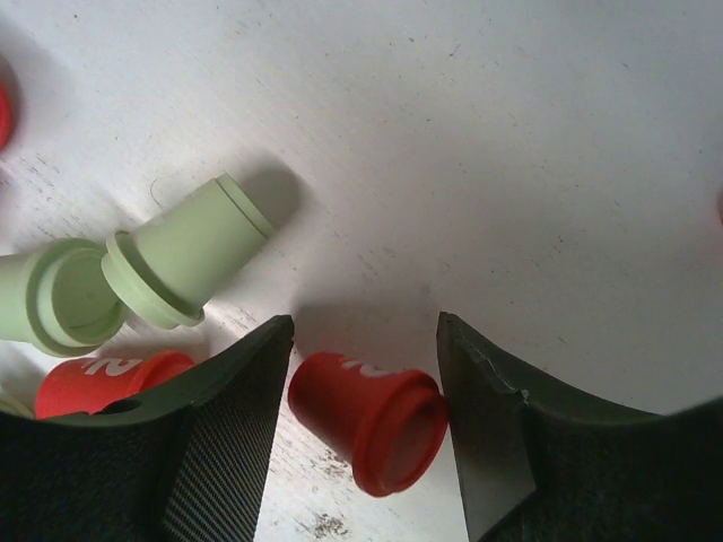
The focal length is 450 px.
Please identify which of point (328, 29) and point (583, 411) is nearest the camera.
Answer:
Point (583, 411).
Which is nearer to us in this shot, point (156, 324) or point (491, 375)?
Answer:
That would be point (491, 375).
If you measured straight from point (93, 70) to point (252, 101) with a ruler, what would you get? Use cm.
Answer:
It's about 5.2 cm.
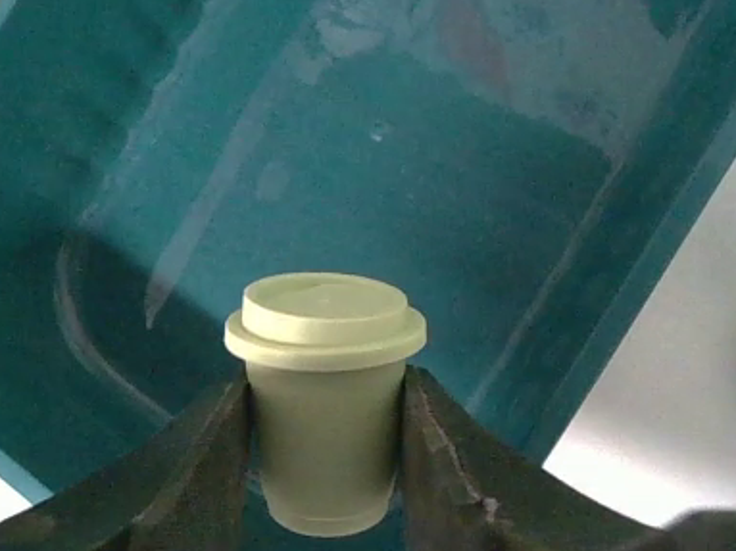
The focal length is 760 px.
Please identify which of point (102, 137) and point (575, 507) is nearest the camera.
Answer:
Point (575, 507).
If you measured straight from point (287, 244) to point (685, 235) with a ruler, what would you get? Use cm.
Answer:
It's about 11.0 cm.
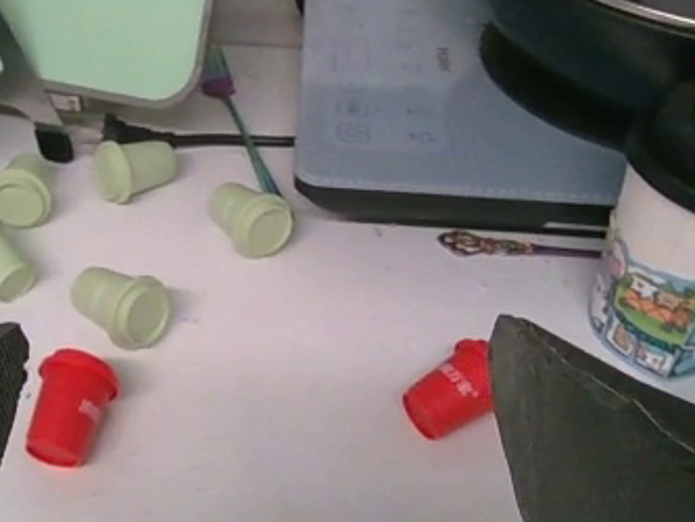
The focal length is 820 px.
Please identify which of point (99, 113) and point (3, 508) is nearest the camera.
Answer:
Point (3, 508).
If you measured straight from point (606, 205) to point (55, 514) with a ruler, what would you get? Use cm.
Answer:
It's about 30.6 cm.
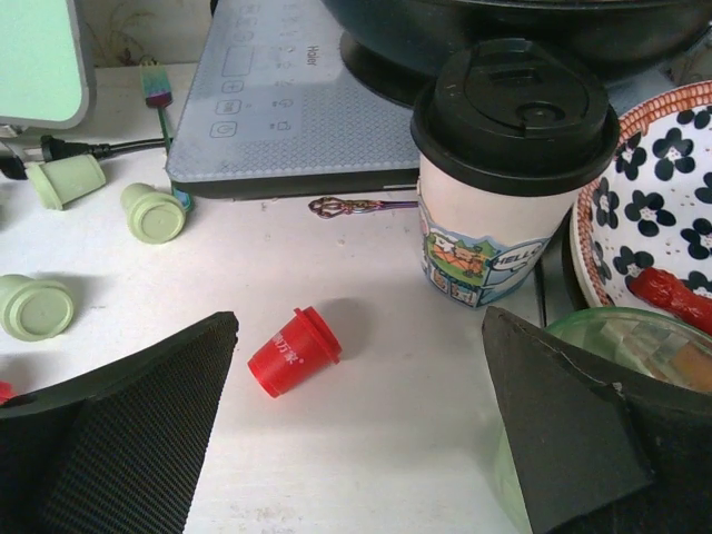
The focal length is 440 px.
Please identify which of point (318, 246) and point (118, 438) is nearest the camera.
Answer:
Point (118, 438).
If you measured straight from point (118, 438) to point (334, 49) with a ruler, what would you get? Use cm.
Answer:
It's about 34.3 cm.
